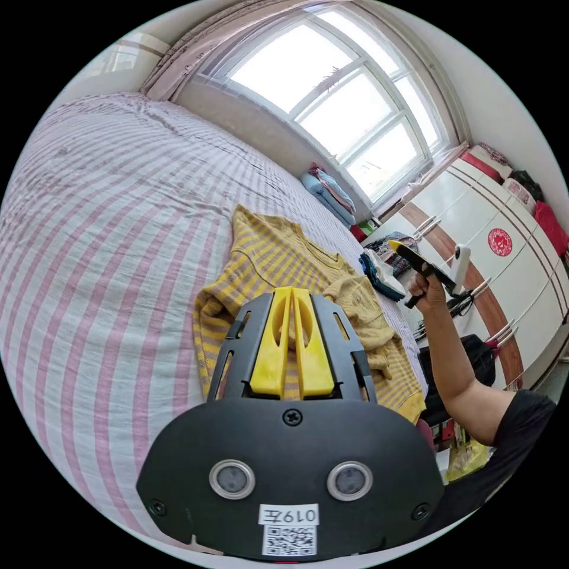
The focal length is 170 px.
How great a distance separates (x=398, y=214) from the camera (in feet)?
5.979

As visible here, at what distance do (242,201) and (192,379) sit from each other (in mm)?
446

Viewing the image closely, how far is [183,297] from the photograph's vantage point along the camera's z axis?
0.559 ft

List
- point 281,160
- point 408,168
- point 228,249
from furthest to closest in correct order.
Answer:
1. point 408,168
2. point 281,160
3. point 228,249

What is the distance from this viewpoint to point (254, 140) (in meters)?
1.208

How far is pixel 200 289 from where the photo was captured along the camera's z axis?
19.0 cm

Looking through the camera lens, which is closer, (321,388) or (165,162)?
(321,388)

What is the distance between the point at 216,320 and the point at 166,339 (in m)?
0.057

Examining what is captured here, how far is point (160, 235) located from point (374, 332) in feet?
1.687

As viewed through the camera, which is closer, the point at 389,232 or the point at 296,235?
the point at 296,235

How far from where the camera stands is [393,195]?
2.054m

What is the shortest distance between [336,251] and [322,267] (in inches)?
11.60

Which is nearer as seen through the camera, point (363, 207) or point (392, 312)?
point (392, 312)

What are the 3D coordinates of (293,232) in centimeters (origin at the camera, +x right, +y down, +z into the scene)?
(2.2, -16.5, 48.2)

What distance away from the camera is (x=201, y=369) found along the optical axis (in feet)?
0.446

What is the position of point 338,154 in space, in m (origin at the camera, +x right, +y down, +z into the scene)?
(0.662, -1.682, 1.655)

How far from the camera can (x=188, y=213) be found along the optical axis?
0.251 m

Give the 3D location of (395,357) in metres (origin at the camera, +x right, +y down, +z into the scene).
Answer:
(0.383, 0.243, 0.482)

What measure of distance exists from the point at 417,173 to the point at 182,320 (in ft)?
10.335

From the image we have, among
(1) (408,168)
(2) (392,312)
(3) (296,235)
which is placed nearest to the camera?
(3) (296,235)

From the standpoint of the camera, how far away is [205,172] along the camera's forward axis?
37.4 cm

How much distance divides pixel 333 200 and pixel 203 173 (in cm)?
129.6

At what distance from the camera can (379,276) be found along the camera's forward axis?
0.836 meters
